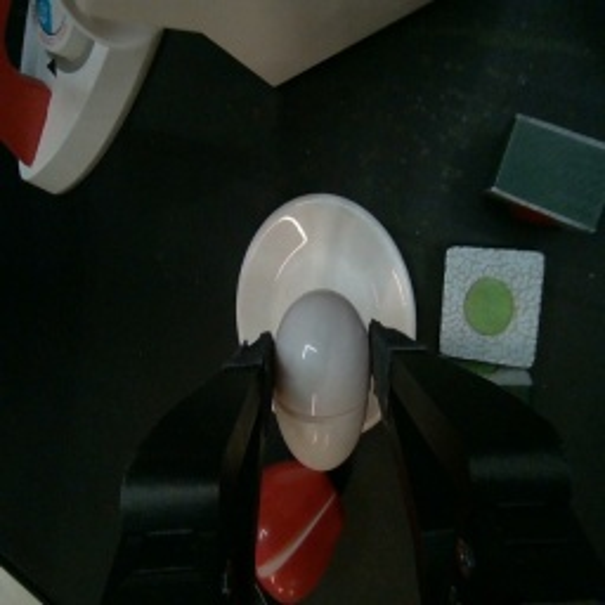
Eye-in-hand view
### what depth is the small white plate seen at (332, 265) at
~22.1 centimeters

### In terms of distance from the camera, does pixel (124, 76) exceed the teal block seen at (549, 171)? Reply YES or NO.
YES

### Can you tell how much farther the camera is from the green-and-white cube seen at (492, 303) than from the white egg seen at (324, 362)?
~4.9 centimeters

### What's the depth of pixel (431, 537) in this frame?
~10.1 centimeters

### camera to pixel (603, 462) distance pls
~17.8 centimeters

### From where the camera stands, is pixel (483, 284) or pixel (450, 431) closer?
Pixel (450, 431)

